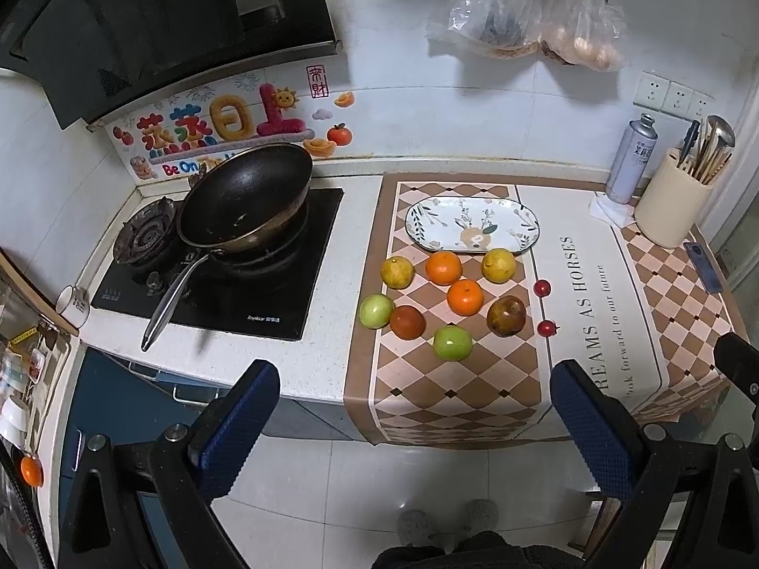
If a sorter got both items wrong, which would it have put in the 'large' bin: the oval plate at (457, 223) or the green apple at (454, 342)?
the green apple

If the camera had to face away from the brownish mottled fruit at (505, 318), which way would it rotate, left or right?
left

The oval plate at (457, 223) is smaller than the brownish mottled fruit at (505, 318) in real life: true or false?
false

